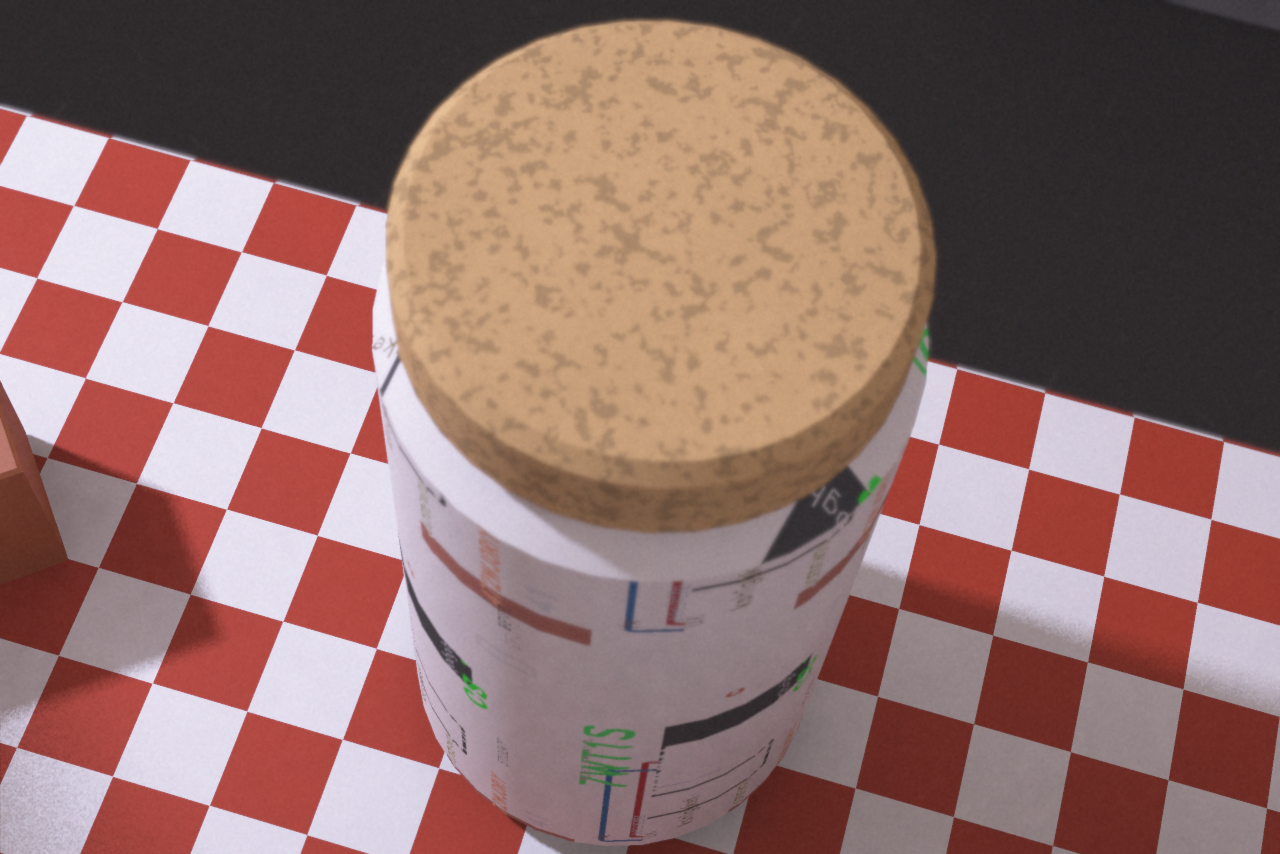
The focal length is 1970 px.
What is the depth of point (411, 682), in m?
0.321
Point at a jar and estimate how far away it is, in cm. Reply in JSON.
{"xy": [642, 411], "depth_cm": 19.8}
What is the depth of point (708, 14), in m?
1.504
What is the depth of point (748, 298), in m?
0.204
